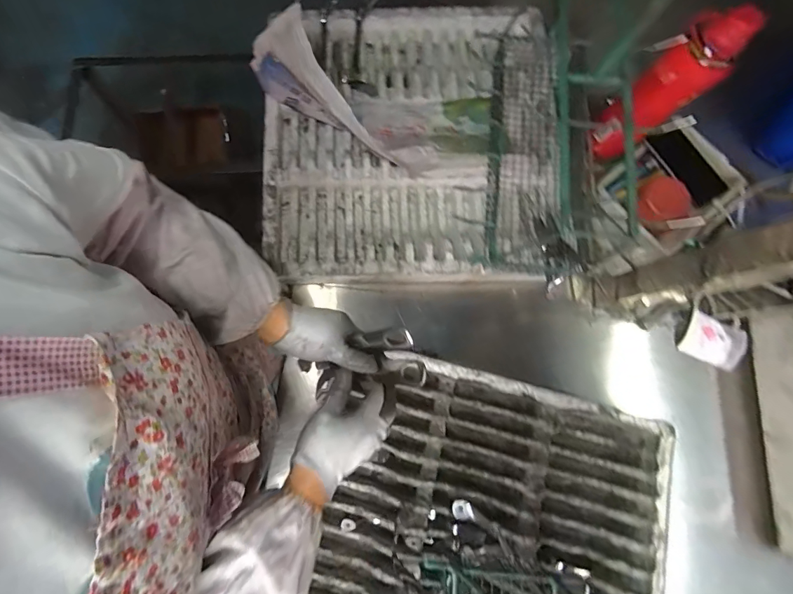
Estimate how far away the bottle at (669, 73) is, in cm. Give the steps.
Endpoints: (591, 139), (765, 13)
True size ≈ 35.7 cm
Size in pixels = √((765 - 591)² + (139 - 13)²) = 215 px
Focal length ≈ 410 px
Distance = focal length · true size / size in pixels = 410 · 35.7 / 215 = 68.1 cm
